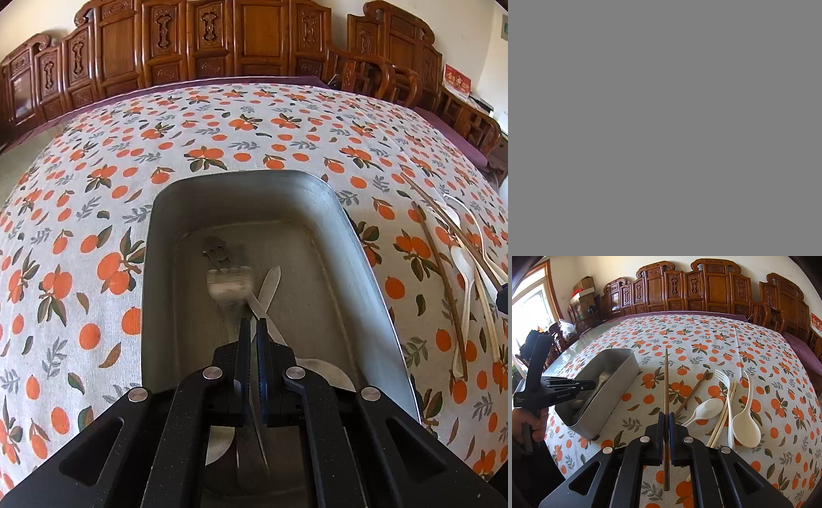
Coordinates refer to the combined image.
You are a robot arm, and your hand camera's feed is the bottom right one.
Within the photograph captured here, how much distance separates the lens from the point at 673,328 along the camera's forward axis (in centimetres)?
43.2

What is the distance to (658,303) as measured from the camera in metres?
1.146

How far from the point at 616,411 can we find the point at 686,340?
11.18 inches

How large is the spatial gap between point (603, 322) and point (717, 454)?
196.1 cm

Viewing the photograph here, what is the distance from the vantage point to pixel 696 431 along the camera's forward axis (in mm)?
164

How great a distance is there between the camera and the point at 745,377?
0.708 feet

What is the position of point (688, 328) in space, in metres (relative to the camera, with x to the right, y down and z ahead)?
(0.084, -0.224, 0.416)

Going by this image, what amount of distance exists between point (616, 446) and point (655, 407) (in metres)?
0.094

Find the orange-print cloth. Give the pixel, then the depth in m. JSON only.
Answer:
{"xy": [706, 337], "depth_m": 0.350}

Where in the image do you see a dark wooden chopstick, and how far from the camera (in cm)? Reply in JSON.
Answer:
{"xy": [666, 380], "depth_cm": 16.1}

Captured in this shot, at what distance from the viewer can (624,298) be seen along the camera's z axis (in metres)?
1.250

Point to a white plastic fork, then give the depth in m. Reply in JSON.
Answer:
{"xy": [729, 411], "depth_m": 0.165}

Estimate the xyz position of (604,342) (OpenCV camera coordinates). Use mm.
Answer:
(-290, -212, 482)

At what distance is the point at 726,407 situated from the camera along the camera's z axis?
17.8 cm

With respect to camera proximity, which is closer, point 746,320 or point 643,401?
point 643,401

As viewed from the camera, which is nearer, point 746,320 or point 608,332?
point 608,332

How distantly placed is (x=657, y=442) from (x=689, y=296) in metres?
1.339

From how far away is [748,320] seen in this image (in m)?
0.740

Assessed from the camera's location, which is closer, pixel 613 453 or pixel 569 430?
pixel 613 453

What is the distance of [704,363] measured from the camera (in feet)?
0.862
